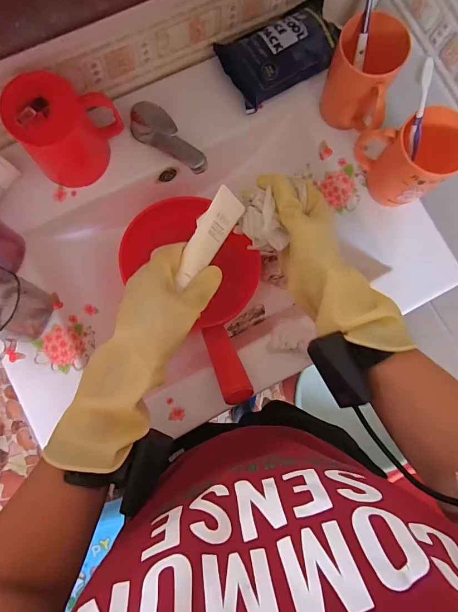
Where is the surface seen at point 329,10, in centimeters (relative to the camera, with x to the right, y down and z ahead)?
(15.1, -44.7, 52.3)

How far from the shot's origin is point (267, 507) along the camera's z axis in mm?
236

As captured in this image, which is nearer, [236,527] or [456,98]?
[236,527]

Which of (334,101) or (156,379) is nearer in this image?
(156,379)

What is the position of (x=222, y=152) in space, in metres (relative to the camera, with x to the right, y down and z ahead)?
(-0.011, -0.248, 0.560)

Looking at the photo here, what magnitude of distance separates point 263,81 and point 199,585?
1.795ft

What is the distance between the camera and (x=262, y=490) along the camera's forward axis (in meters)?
0.25

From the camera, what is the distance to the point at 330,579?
19.0 centimetres

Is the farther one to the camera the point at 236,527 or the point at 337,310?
the point at 337,310

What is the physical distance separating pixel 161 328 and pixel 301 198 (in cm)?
21.2

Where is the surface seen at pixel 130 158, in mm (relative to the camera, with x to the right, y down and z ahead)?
(-139, -206, 485)

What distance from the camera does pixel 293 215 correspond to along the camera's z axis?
367 mm

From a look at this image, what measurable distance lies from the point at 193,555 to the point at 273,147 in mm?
530

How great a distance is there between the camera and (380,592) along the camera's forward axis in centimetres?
17.8

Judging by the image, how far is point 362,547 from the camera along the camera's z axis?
195mm

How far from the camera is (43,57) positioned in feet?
1.27

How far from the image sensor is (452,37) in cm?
47.4

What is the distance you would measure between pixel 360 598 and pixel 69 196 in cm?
50.9

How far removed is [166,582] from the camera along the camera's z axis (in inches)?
7.44

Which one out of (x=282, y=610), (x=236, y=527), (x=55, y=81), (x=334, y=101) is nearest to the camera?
(x=282, y=610)

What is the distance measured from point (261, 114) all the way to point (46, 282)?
403mm

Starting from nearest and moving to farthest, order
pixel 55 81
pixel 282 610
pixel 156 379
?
pixel 282 610 → pixel 156 379 → pixel 55 81

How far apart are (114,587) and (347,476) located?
0.16m
